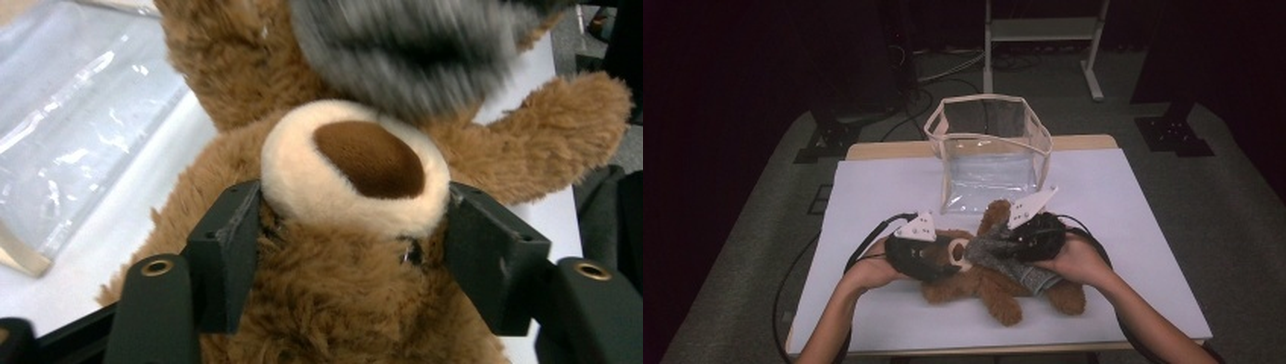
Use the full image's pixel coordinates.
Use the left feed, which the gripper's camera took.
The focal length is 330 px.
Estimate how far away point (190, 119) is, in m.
0.25
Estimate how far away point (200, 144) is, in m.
0.24
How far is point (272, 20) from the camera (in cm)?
14.1
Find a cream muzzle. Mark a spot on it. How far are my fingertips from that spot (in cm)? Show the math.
Where the fingertips would meet: pixel (349, 203), depth: about 11.4 cm
Cream muzzle: pixel (354, 167), depth: about 9.4 cm
Ahead = object depth - fingertip depth = 9.4 - 11.4 = -2.0 cm
Right of the fingertips: about 0.0 cm
Down from the fingertips: about -1.2 cm
Total distance = sqrt(ahead^2 + right^2 + down^2) = sqrt((-2.0)^2 + 0.0^2 + (-1.2)^2) = 2.3 cm
